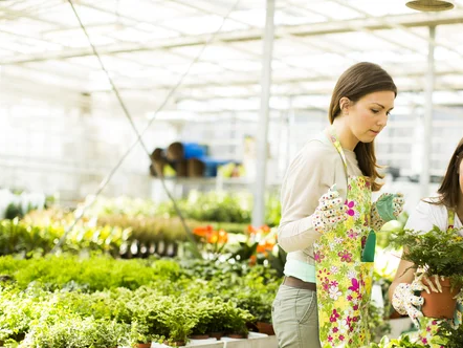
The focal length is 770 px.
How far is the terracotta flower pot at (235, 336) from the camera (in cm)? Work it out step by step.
Edge pixels: (227, 335), (247, 336)
Real size: about 9.6 cm
Size in pixels = sqrt((247 - 227)^2 + (336 - 335)^2) = 20 px
Distance = focal length * real size / size in pixels = 770 * 9.6 / 20 = 369.6 cm
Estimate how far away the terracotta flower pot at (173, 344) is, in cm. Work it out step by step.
Edge pixels: (165, 344), (186, 343)
Real size: about 9.0 cm
Size in pixels = sqrt((186 - 165)^2 + (344 - 343)^2) = 21 px
Distance = focal length * real size / size in pixels = 770 * 9.0 / 21 = 330.0 cm
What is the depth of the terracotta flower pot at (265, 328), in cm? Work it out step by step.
Edge pixels: (256, 326), (273, 329)
Real size: about 9.1 cm
Size in pixels = sqrt((273 - 256)^2 + (329 - 326)^2) = 17 px
Distance = focal length * real size / size in pixels = 770 * 9.1 / 17 = 412.2 cm
